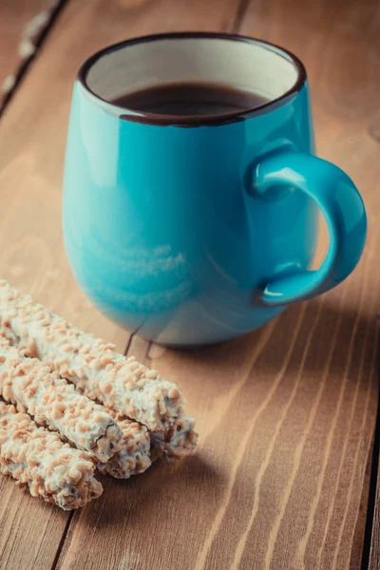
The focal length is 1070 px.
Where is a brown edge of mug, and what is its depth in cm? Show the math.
Position in the image: (193, 119)
Edge pixels: (81, 85), (305, 81)
Size in the image = sqrt((305 - 81)^2 + (85 - 81)^2) = 224 px
Actual size ≈ 8.1 cm
Distance from the camera = focal length * actual size / size in the image = 1070 * 8.1 / 224 = 38.7 cm
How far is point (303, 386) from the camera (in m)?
0.434
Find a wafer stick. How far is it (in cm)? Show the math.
Position in the image: (129, 450)
Edge pixels: (123, 478), (135, 422)
Size in the image = sqrt((135 - 123)^2 + (478 - 422)^2) = 57 px
Actual size ≈ 2.0 cm
Distance from the camera = focal length * actual size / size in the image = 1070 * 2.0 / 57 = 37.5 cm
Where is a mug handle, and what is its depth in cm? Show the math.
Position in the image: (333, 212)
Edge pixels: (307, 155), (322, 292)
Size in the image = sqrt((322 - 307)^2 + (292 - 155)^2) = 138 px
Actual size ≈ 4.9 cm
Distance from the camera = focal length * actual size / size in the image = 1070 * 4.9 / 138 = 38.0 cm
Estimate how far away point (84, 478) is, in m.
0.367
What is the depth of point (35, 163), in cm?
58.0
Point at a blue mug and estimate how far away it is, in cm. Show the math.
Position in the image: (200, 192)
Edge pixels: (135, 41), (257, 326)
Size in the image = sqrt((257 - 135)^2 + (326 - 41)^2) = 310 px
Actual size ≈ 11.8 cm
Distance from the camera = focal length * actual size / size in the image = 1070 * 11.8 / 310 = 40.7 cm
